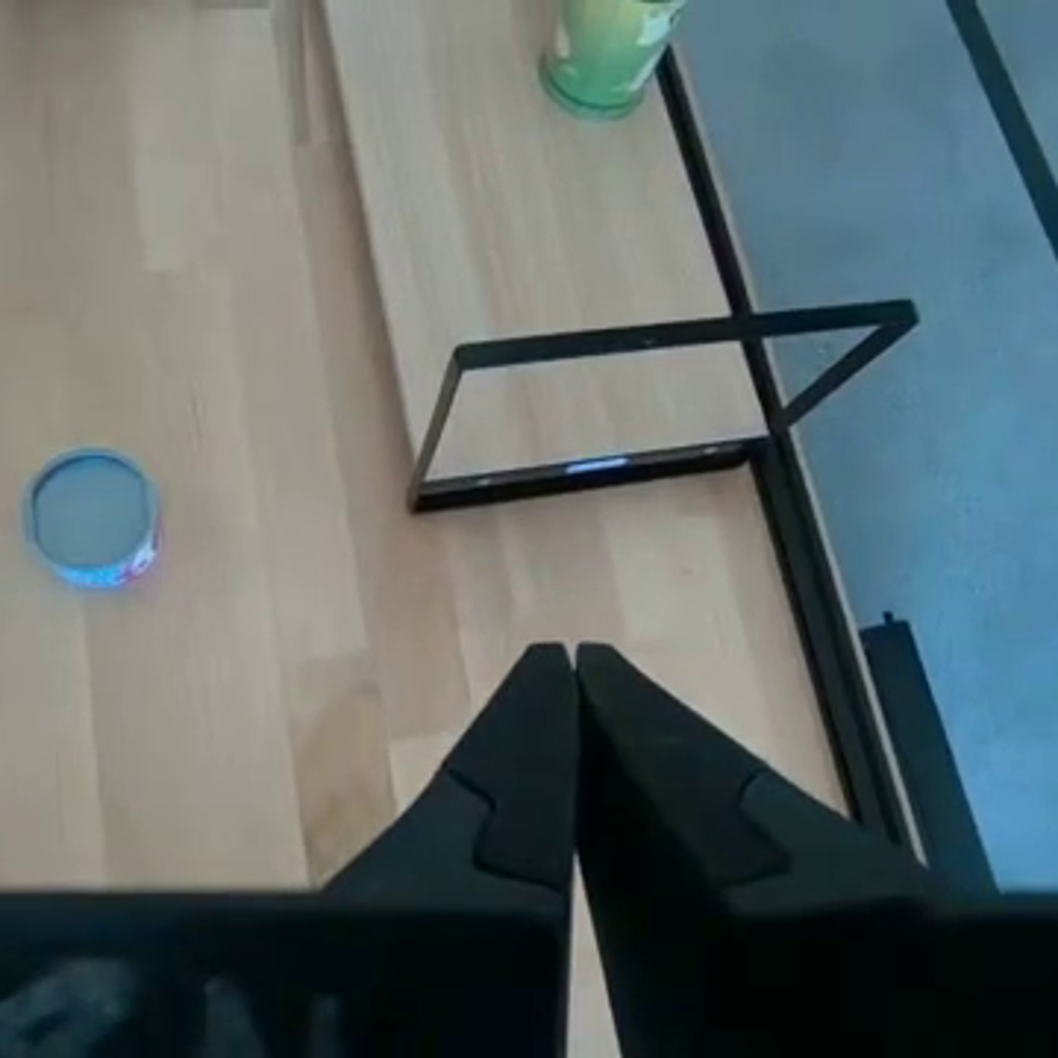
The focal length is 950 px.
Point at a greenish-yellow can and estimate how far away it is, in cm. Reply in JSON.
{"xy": [624, 60], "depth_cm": 53.5}
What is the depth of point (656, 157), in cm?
57.4
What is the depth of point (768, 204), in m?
1.708
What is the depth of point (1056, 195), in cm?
183.2
